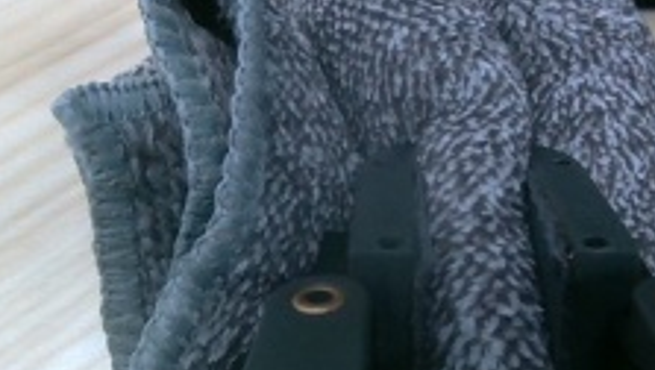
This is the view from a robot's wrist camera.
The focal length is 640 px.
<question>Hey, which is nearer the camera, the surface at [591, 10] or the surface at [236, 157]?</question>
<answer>The surface at [236, 157].</answer>
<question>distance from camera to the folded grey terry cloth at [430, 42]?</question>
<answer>Approximately 0.085 meters.</answer>
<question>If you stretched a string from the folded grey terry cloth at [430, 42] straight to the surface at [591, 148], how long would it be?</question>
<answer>Approximately 0.028 meters.</answer>
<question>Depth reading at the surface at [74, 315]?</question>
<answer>Approximately 0.119 meters.</answer>
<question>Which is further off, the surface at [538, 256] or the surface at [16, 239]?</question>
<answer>The surface at [16, 239].</answer>
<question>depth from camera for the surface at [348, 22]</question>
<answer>Approximately 0.088 meters.</answer>
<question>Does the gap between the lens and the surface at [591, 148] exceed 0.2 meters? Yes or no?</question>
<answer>No.</answer>
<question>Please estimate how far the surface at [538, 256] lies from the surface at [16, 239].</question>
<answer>Approximately 0.095 meters.</answer>
